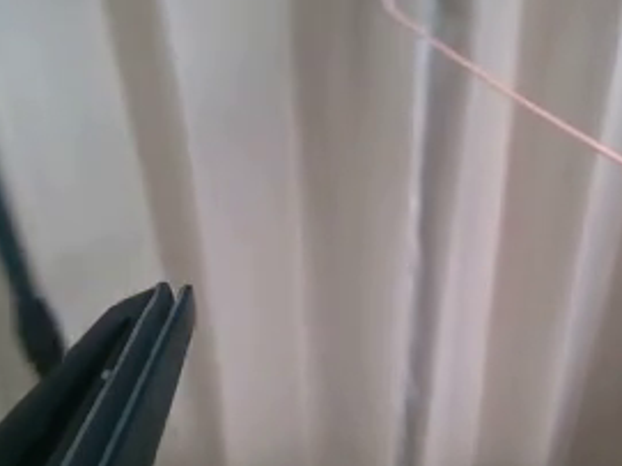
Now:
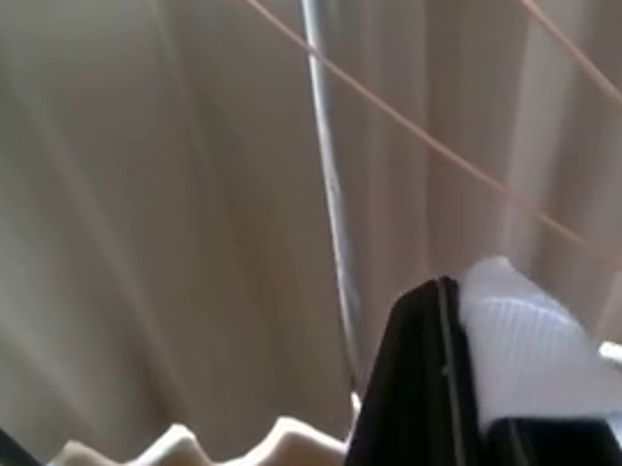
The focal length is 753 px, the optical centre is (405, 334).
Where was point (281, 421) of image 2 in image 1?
out of view
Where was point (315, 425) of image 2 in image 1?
out of view
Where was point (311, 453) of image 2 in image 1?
out of view
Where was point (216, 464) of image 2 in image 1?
out of view
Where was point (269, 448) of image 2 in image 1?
out of view
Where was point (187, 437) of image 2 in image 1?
out of view
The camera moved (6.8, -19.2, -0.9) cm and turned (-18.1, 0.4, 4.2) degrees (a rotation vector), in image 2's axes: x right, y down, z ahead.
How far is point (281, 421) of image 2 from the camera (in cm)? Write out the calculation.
Same point in image 1: out of view, so can't triangulate
Estimated depth ≈ 143.7 cm
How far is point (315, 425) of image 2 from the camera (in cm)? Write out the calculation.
Same point in image 1: out of view, so can't triangulate
Estimated depth ≈ 140.5 cm
